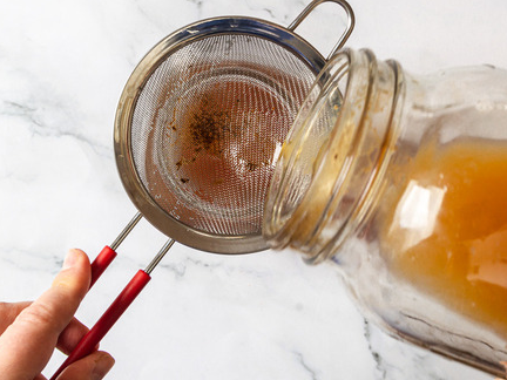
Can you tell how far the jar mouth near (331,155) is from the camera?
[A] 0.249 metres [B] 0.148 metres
A
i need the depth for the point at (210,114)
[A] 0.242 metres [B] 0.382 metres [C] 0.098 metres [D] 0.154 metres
B
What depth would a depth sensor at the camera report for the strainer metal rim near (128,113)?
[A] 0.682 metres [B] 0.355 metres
B
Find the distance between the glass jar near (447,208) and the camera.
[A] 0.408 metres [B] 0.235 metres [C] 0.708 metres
B
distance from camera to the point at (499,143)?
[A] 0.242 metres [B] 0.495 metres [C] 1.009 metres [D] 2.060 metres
A
